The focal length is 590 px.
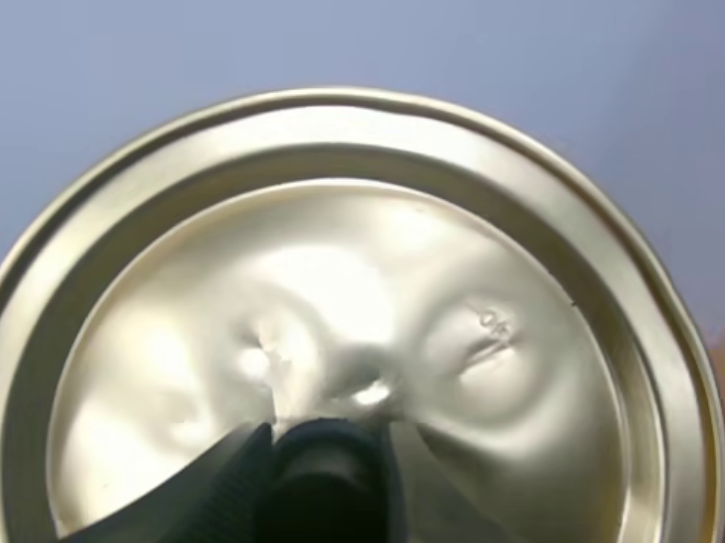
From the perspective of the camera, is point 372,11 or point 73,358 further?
point 372,11

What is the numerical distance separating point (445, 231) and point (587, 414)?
0.178 ft

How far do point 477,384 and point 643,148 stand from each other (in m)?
0.307

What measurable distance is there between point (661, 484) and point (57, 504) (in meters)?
0.146

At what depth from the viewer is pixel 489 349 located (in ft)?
0.446

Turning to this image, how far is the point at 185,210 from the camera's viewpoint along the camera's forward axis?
5.57 inches

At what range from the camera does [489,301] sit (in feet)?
0.450

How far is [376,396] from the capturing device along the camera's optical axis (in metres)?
0.136

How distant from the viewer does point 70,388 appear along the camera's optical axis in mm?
143

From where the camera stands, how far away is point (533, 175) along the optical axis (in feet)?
0.436

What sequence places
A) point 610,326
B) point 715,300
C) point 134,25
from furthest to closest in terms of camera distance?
point 715,300
point 134,25
point 610,326

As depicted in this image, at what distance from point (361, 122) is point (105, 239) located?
6.4 cm

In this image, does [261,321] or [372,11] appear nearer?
[261,321]

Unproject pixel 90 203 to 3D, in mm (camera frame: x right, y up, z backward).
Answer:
(-62, 15, -137)

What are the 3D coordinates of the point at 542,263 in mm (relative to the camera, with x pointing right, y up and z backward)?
(43, 2, -138)

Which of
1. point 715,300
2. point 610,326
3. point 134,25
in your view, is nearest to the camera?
point 610,326

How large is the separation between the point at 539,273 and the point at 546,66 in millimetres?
216

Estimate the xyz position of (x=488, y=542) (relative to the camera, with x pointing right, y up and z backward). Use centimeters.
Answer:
(1.5, -3.3, -7.0)

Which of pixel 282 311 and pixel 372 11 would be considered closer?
pixel 282 311

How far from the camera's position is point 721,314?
1.727ft

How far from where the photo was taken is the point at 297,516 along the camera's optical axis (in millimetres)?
105

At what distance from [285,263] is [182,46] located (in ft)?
0.595

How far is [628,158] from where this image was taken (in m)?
0.376
